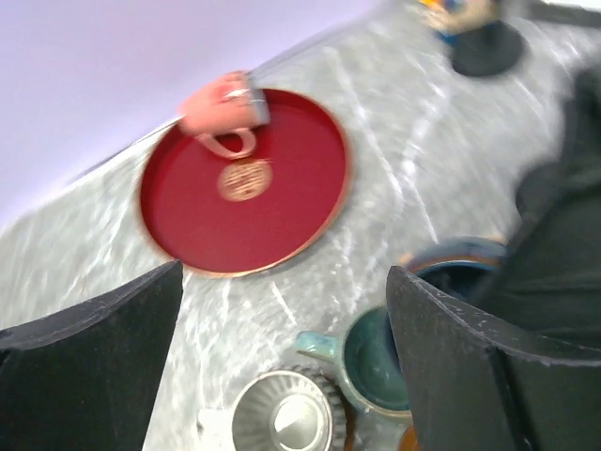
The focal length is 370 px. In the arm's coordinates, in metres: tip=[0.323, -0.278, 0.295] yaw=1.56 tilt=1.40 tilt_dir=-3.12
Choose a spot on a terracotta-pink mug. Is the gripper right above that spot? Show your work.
Terracotta-pink mug: pixel (228, 105)
Where the gripper would land: (328, 359)
Error right in the image ≈ -0.128 m
Error up in the image ≈ 0.328 m
Image right, in the arm's axes = (cos(yaw), sin(yaw)) = (cos(1.56), sin(1.56)) = (0.011, 1.000)
Image up, in the arm's axes = (-sin(yaw), cos(yaw)) = (-1.000, 0.011)
Move = error right × image right + error up × image up = -0.128 × (0.011, 1.000) + 0.328 × (-1.000, 0.011) = (-0.329, -0.124) m
Goal = tip + move = (0.323, -0.278) + (-0.329, -0.124) = (-0.006, -0.402) m
Length of the move = √((-0.329)² + (-0.124)²) = 0.352 m
Lined up (within 0.02 m)? 0.352 ≥ 0.02, so no
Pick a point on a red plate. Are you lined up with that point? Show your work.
Red plate: pixel (232, 218)
Where the gripper would land: (328, 359)
Error right in the image ≈ -0.130 m
Error up in the image ≈ 0.194 m
Image right, in the arm's axes = (cos(yaw), sin(yaw)) = (cos(1.56), sin(1.56)) = (0.011, 1.000)
Image up, in the arm's axes = (-sin(yaw), cos(yaw)) = (-1.000, 0.011)
Move = error right × image right + error up × image up = -0.130 × (0.011, 1.000) + 0.194 × (-1.000, 0.011) = (-0.195, -0.128) m
Goal = tip + move = (0.323, -0.278) + (-0.195, -0.128) = (0.128, -0.406) m
Length of the move = √((-0.195)² + (-0.128)²) = 0.233 m
Lined up (within 0.02 m)? 0.233 ≥ 0.02, so no
